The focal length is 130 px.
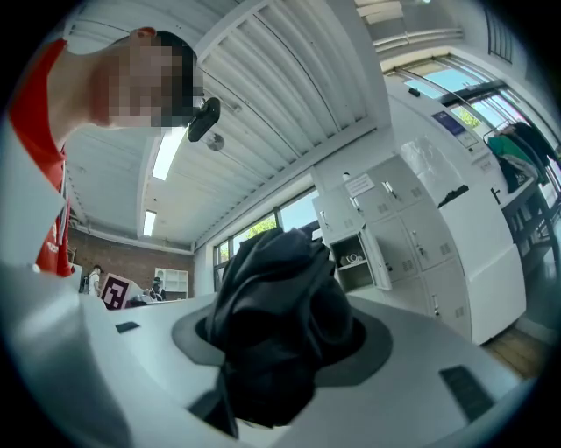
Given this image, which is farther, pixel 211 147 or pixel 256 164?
pixel 256 164

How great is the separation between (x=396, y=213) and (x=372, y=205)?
0.642ft

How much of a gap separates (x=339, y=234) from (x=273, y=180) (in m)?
1.627

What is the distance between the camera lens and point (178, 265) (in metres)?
3.465

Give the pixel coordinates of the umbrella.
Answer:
(273, 325)

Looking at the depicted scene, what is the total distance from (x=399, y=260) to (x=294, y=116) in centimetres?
191.4

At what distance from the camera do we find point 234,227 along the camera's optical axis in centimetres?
305.1

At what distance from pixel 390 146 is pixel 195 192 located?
3.212 metres

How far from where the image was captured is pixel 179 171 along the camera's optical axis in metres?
1.784

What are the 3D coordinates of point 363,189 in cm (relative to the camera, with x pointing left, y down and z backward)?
(-68.1, -28.2, -97.7)

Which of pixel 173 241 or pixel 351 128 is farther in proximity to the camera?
pixel 173 241

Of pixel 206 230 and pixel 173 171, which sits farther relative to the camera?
pixel 206 230

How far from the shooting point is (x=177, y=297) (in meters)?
2.994

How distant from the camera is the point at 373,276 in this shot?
0.784 metres

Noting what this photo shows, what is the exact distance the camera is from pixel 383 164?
0.902m

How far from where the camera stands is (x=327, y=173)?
1.772 m

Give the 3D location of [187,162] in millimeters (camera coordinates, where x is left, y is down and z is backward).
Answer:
(1452, -946, -1686)

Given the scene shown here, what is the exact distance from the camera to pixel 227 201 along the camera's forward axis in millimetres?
2678
